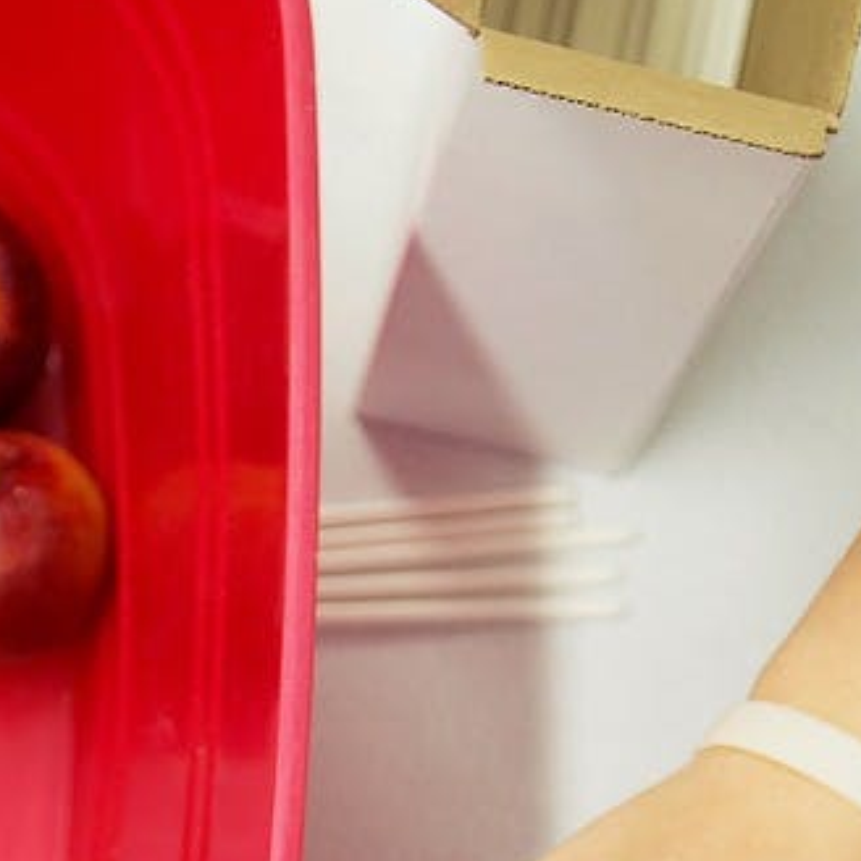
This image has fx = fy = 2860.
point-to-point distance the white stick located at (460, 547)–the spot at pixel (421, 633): 26 millimetres.
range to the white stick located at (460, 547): 781 millimetres.
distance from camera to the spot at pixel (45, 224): 866 millimetres.
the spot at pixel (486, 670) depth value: 779 millimetres.
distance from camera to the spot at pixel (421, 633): 780 millimetres.
